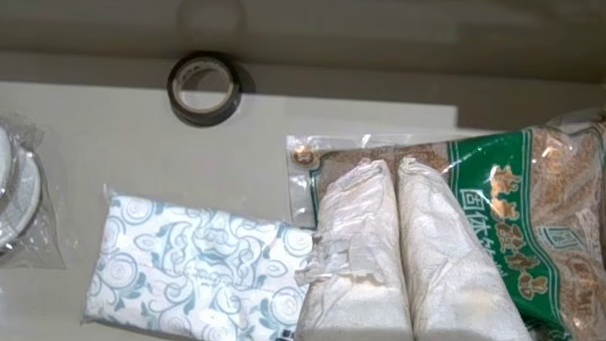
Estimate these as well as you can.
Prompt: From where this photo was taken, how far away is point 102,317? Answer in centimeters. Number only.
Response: 47.4

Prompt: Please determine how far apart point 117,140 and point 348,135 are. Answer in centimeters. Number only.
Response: 20.3

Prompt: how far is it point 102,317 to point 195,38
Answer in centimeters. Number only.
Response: 23.9

